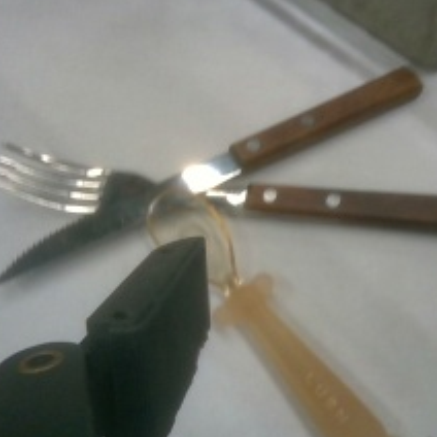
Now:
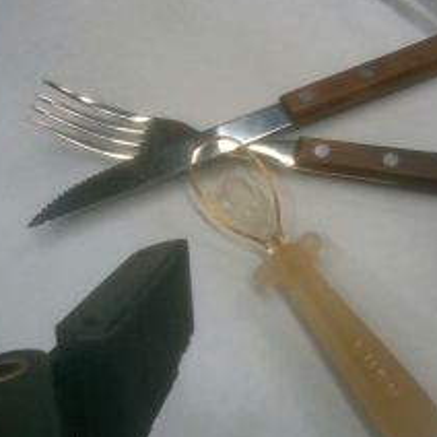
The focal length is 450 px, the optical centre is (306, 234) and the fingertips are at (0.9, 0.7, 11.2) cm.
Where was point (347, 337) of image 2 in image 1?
[299, 369]
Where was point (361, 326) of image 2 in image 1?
[313, 358]
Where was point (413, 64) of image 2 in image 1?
[350, 110]
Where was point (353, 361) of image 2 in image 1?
[306, 392]
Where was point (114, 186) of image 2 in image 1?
[76, 241]
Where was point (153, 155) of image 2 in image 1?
[112, 208]
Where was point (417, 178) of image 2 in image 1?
[358, 216]
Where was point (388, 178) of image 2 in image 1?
[332, 217]
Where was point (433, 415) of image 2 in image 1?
[381, 435]
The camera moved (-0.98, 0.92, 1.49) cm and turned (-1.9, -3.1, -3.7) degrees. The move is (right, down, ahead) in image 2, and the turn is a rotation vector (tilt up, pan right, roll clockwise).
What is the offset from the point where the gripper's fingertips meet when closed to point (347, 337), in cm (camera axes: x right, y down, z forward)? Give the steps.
Same point in image 1: (299, 369)
Lens distortion: small
Without the rotation = (299, 369) rotated by (1.9, 3.1, 3.7) degrees = (315, 353)
Shift in x = 315 - 347 = -32 px
Pixels from centre = 315 - 306 = 9 px
Depth = (focal length * move right - pixels from centre * move ahead) / shift = (450 * (-0.98) - 9 * 1.49) / (-32) = (-441 - 13.41) / (-32) = -454.41 / (-32) = 14.2 cm
Right of the camera = (x - centre x) * depth / focal length = (347 - 306) * 14.2 / 450 = 1.3 cm
Down from the camera = (y - centre y) * depth / focal length = (337 - 234) * 14.2 / 450 = 3.3 cm
Offset = (right, down, depth) - fingertips = (1.3, 3.3, 14.2) - (0.9, 0.7, 11.2) = (0.4, 2.6, 3.0) cm
If I closed now, would that point be between the fingertips? no
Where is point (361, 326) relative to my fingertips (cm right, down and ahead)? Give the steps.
Same point in image 1: (313, 358)
Lens distortion: small
Without the rotation = (313, 358) rotated by (1.9, 3.1, 3.7) degrees = (330, 343)
Shift in x = 330 - 361 = -31 px
Pixels from centre = 330 - 306 = 24 px
Depth = (focal length * move right - pixels from centre * move ahead) / shift = (450 * (-0.98) - 24 * 1.49) / (-31) = (-441 - 35.76) / (-31) = -476.76 / (-31) = 15.4 cm
Right of the camera = (x - centre x) * depth / focal length = (361 - 306) * 15.4 / 450 = 1.9 cm
Down from the camera = (y - centre y) * depth / focal length = (326 - 234) * 15.4 / 450 = 3.1 cm
Offset = (right, down, depth) - fingertips = (1.9, 3.1, 15.4) - (0.9, 0.7, 11.2) = (1.0, 2.4, 4.2) cm
If I closed now, would that point be between the fingertips? no
